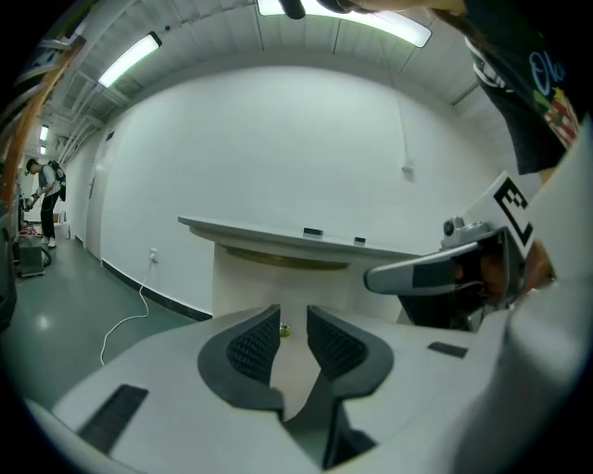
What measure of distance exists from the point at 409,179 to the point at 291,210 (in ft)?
2.752

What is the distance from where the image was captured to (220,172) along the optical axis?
79.7 centimetres

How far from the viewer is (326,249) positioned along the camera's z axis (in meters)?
0.155

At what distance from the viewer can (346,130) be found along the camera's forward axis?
0.768m

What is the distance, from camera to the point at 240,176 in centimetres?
79.7

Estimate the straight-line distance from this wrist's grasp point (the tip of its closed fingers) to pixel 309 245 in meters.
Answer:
0.059

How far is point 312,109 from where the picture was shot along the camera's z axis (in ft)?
2.522

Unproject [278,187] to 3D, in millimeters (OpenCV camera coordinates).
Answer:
(-108, -294, 795)

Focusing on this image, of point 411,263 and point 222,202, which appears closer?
point 411,263

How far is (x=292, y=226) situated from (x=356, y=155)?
1.992ft

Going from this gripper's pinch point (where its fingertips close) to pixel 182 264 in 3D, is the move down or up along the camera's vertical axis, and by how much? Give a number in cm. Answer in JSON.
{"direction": "down", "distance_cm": 13.9}

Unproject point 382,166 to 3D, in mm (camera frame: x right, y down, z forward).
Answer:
(557, -463, 768)

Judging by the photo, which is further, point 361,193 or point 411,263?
point 361,193

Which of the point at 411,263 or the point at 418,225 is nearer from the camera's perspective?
the point at 411,263

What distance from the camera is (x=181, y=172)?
2.608 ft

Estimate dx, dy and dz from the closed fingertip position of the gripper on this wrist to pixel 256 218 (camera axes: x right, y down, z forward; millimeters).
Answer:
(-248, -166, 696)

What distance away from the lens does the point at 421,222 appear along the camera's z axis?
2.527ft

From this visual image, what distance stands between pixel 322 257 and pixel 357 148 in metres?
0.924

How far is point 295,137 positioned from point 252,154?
0.292 meters

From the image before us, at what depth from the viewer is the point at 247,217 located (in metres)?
0.806

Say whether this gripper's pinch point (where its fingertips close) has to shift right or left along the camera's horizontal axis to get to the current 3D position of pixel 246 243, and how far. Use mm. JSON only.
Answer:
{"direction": "left", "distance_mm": 65}

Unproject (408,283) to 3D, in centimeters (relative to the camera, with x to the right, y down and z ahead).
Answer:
(9.3, 3.9, 9.5)

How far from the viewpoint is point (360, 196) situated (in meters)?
0.780

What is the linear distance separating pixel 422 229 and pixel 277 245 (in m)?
1.092

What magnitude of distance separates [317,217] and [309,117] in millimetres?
702
